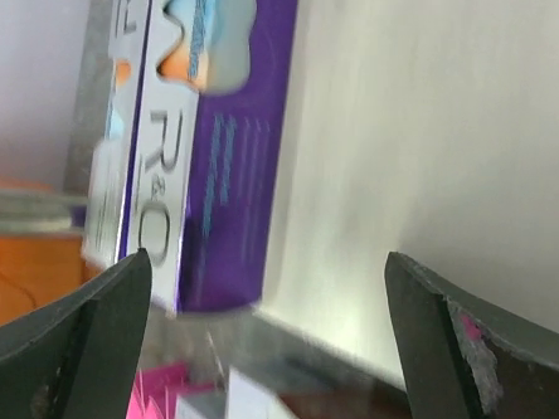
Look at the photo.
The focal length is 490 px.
How much more remote from the camera is the purple box seen at [239, 84] than the cream board seen at [480, 84] in mm? Leave out the unit. -> 48
How far apart are the cream board seen at [480, 84] and the purple box seen at [239, 84] in real space, point to point in mm? Leave out the unit. -> 89
camera distance: the spot at [207, 249] less than the spot at [61, 257]? Yes or no? -> yes
How far is the spot at [384, 79] from the spot at [49, 115] in mm? Leave out the unit. -> 592
